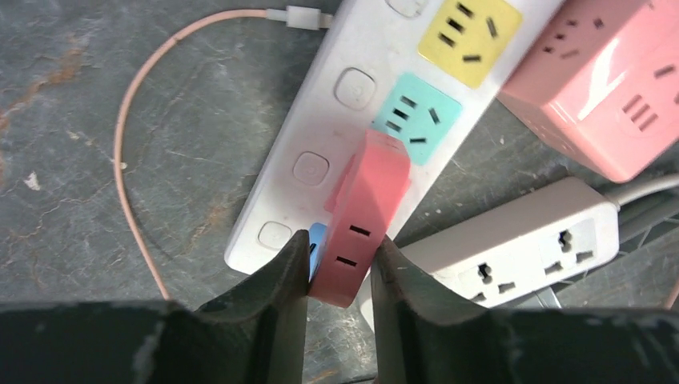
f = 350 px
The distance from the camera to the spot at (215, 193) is 0.198m.
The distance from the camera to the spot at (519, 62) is 0.149m.
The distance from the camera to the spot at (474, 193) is 0.215m.
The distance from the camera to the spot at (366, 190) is 0.113m.
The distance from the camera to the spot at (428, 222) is 0.221m.
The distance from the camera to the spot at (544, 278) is 0.212m.
